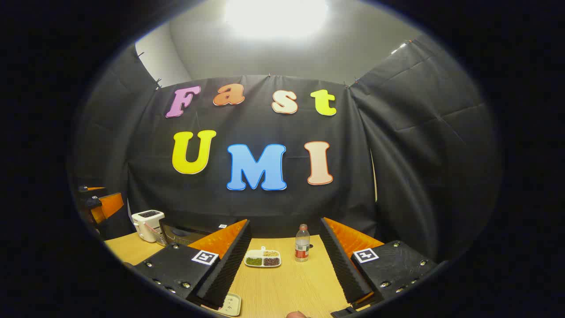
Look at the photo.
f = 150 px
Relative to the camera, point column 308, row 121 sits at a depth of 94.2 cm.
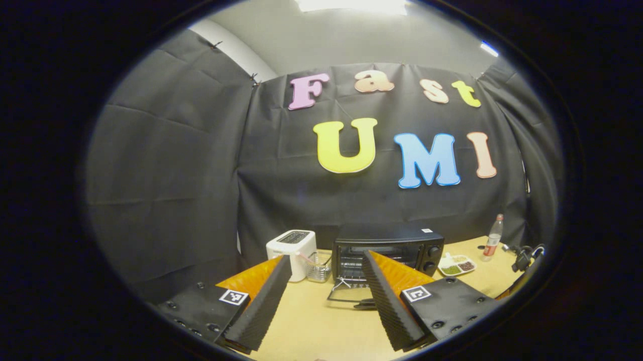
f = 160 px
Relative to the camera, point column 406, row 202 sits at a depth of 71.8 cm.
